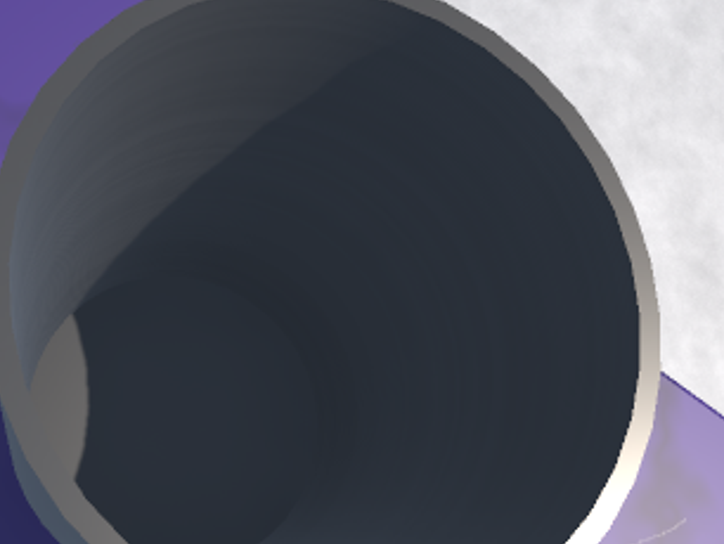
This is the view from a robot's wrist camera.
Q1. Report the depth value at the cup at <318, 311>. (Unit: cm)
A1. 23.1

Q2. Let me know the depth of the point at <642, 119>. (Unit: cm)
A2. 133.3

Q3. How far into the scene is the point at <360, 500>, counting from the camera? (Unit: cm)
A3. 21.2

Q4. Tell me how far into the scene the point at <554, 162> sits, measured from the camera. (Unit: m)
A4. 0.175

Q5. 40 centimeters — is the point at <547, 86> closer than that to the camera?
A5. yes

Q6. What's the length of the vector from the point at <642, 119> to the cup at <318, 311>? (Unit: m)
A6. 1.151

